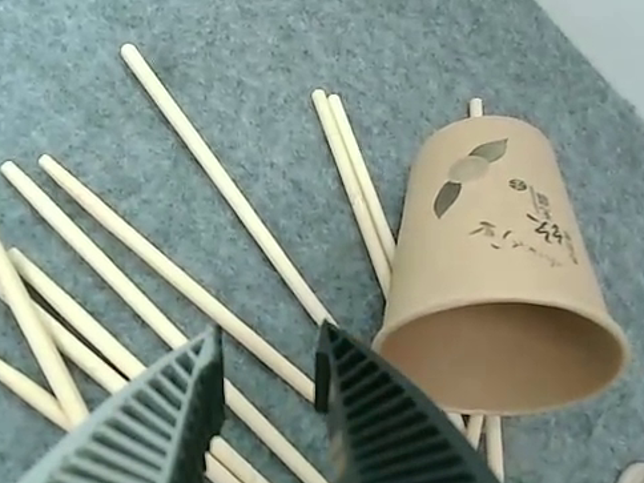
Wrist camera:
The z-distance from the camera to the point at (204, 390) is 0.11 m.
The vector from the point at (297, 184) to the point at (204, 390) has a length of 0.13 m.
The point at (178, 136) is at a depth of 0.21 m.
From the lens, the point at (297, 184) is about 0.22 m away.
